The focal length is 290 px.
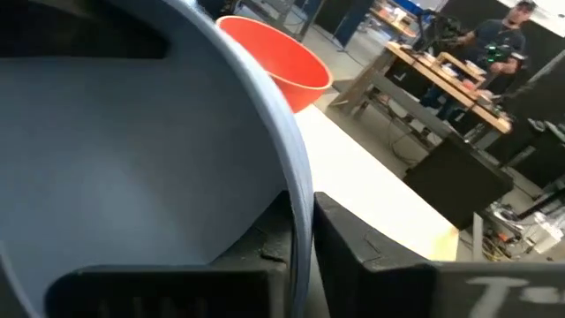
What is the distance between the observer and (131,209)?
5.84 inches

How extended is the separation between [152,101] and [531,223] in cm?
395.9

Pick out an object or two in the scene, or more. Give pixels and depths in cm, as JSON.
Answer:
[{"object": "red bowl", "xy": [277, 54], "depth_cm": 40.1}]

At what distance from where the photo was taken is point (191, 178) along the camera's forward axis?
145 millimetres

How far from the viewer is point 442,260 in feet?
1.068

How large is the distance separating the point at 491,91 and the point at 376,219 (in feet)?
11.249

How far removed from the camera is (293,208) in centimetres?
8.2

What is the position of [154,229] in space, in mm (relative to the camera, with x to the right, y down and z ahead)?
(-66, 36, 148)

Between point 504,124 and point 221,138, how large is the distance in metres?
2.987

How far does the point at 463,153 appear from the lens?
249.4 cm

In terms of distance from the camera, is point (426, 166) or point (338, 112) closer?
point (426, 166)

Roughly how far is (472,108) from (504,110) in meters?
0.659

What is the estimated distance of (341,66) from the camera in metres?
4.646

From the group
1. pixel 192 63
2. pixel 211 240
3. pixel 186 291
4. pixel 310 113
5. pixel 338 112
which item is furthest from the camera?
pixel 338 112

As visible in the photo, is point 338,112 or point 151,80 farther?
point 338,112

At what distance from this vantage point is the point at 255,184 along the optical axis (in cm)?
12.7

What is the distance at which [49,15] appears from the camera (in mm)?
97

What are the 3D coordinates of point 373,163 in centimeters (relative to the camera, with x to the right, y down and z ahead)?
(13.2, 0.6, 41.2)
